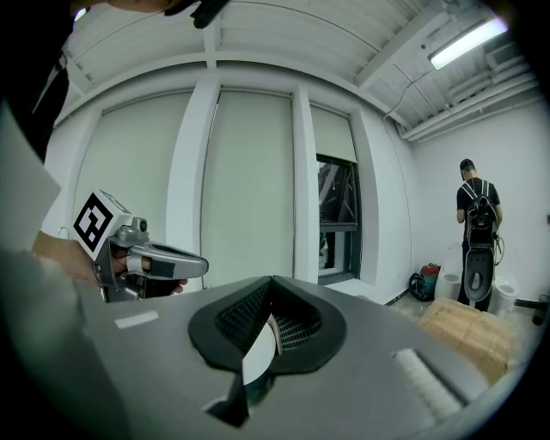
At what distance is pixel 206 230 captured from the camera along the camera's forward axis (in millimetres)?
973

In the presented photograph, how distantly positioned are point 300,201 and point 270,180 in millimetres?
314

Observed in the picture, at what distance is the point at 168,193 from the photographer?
2.485 feet

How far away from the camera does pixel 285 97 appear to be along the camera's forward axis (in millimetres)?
1194

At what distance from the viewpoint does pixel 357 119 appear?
4.212 ft

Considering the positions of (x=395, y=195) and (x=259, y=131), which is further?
(x=395, y=195)

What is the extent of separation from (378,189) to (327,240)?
828 mm

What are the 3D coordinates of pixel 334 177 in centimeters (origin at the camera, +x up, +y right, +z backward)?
(47.3, 73.1, -147.7)

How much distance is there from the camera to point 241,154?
1.057 meters

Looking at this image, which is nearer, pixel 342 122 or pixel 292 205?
pixel 292 205

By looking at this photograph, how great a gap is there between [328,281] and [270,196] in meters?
1.125

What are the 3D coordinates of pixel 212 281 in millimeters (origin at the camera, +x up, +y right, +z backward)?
(-551, -525, -964)

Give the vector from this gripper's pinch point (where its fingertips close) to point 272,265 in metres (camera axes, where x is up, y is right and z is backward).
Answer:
(-0.376, -0.013, -0.963)

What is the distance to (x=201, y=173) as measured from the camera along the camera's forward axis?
92.4cm

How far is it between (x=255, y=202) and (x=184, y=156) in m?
0.660

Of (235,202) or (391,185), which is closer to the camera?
(235,202)

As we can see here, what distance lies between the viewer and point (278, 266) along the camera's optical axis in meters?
1.078

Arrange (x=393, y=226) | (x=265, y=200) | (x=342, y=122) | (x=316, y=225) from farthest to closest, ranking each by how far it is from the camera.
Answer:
1. (x=342, y=122)
2. (x=393, y=226)
3. (x=265, y=200)
4. (x=316, y=225)

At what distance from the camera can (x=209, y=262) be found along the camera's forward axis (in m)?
0.966

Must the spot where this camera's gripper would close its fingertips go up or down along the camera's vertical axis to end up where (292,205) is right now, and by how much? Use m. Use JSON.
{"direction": "up", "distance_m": 0.143}

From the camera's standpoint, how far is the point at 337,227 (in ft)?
4.388

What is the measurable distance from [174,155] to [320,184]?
4.657 feet

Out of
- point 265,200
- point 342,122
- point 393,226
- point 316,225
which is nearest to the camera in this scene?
point 316,225

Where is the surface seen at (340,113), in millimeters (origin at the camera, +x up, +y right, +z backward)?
(1364, 875, -1358)

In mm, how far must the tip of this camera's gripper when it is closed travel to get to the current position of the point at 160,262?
140

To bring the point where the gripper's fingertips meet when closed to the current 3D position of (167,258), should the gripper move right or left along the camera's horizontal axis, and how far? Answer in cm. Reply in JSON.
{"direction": "left", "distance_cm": 13.3}

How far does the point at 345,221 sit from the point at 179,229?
1.703m
